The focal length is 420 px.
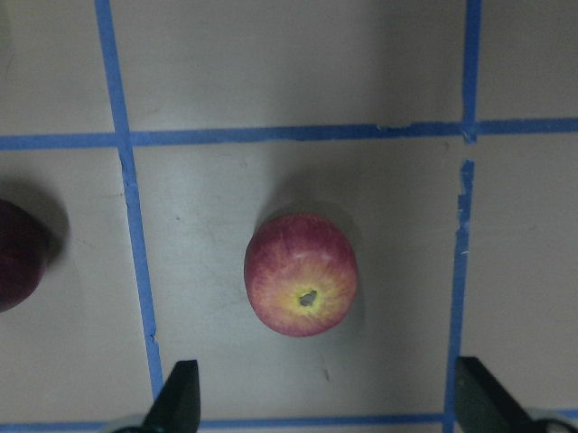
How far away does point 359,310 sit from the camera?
0.325m

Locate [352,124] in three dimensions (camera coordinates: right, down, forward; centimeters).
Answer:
(4.2, -6.4, 28.5)

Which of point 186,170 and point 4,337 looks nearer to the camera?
point 186,170

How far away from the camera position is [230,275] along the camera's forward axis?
31.7cm

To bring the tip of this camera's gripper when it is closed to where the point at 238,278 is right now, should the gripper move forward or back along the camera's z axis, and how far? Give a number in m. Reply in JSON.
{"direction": "forward", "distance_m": 0.157}

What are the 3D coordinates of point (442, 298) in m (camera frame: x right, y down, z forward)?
(0.116, 0.061, 0.322)

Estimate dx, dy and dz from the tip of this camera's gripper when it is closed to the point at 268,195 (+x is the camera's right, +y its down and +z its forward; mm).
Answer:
(-29, -74, 138)

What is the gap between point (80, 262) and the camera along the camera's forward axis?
313 mm

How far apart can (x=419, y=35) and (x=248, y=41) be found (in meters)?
0.110

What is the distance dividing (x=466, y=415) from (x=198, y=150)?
22.5cm

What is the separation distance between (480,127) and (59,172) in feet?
0.961

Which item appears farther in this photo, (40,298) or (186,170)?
(40,298)

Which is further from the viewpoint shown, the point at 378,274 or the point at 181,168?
the point at 378,274

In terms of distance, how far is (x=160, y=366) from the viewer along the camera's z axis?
33.8cm

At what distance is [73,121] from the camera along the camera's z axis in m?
0.283

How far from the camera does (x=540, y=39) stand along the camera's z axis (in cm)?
27.0

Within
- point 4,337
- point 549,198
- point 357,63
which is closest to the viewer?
point 357,63

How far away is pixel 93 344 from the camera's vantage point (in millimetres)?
332

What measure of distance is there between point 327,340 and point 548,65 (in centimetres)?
25.0

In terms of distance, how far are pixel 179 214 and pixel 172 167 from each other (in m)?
0.034

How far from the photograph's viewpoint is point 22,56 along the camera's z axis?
271 millimetres

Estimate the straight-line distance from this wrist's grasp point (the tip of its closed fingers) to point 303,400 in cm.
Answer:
20.9

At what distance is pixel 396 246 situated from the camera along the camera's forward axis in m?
0.310

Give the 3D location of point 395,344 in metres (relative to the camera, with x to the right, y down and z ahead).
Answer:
(0.083, 0.100, 0.333)

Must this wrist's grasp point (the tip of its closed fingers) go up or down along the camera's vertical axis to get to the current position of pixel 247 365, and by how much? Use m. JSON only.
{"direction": "down", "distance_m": 0.062}

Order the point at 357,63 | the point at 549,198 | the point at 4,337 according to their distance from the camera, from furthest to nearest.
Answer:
1. the point at 4,337
2. the point at 549,198
3. the point at 357,63

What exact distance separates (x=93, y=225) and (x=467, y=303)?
28.7 cm
